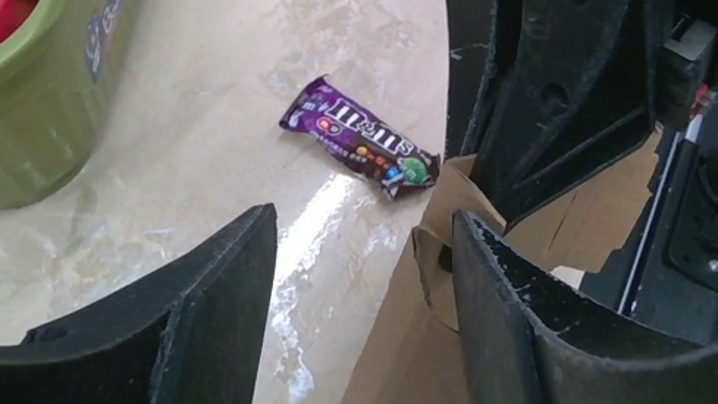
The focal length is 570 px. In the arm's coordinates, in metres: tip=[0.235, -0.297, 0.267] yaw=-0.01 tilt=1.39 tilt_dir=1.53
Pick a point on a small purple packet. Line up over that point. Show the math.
Small purple packet: at (347, 128)
Going straight down, the gripper lands at: (309, 368)
Error right in the image: about 0.015 m
Error up in the image: about 0.165 m
Image right, in the arm's axes = (cos(yaw), sin(yaw)) = (cos(-0.01), sin(-0.01)) = (1.000, -0.010)
Image up, in the arm's axes = (-sin(yaw), cos(yaw)) = (0.010, 1.000)
Move = error right * image right + error up * image up = 0.015 * (1.000, -0.010) + 0.165 * (0.010, 1.000) = (0.017, 0.165) m
New position = tip + move = (0.235, -0.297) + (0.017, 0.165) = (0.252, -0.132) m
Length of the move = sqrt(0.017^2 + 0.165^2) = 0.166 m
Already lined up (within 0.02 m)? 0.166 >= 0.02, so no
